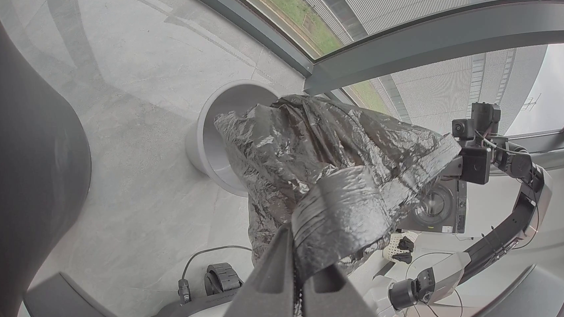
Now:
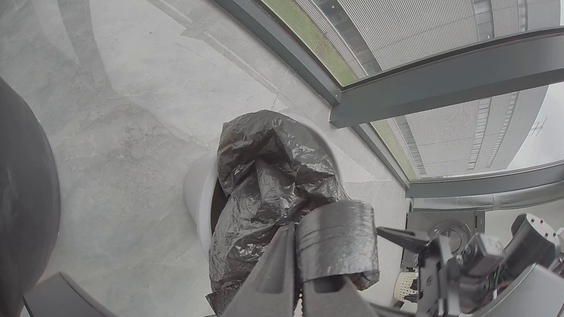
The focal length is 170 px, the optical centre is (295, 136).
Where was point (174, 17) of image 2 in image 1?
[165, 16]
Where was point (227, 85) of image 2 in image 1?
[213, 65]
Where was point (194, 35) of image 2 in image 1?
[183, 28]
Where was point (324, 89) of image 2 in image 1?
[297, 63]
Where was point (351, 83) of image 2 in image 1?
[325, 54]
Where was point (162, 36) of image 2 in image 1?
[158, 33]
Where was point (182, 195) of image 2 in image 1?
[184, 150]
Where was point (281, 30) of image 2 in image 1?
[255, 15]
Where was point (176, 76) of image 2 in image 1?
[172, 63]
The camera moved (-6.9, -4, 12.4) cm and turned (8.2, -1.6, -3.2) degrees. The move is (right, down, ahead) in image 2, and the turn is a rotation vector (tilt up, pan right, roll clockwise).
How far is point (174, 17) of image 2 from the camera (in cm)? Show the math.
Same point in image 1: (165, 16)
Lens distortion: too large to triangulate
Depth by eye ≈ 30.4 cm
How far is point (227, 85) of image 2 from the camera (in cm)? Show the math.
Same point in image 1: (213, 65)
Lens distortion: too large to triangulate
Depth by eye ≈ 40.2 cm
